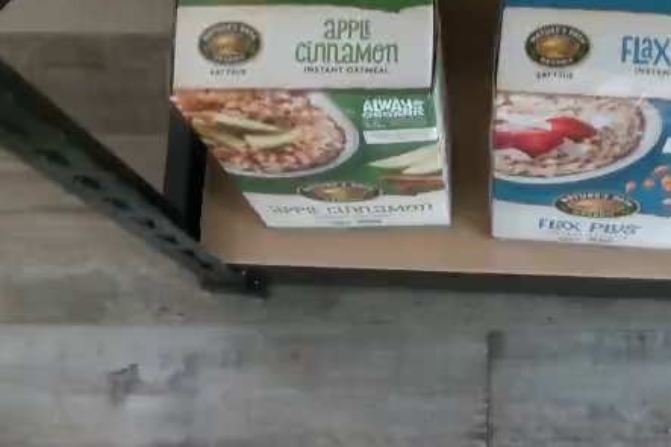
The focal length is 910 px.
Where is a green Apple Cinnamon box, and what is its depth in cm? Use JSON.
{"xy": [309, 71], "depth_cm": 42.7}
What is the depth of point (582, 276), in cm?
62.0
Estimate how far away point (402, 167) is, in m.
0.505
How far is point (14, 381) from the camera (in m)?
0.707
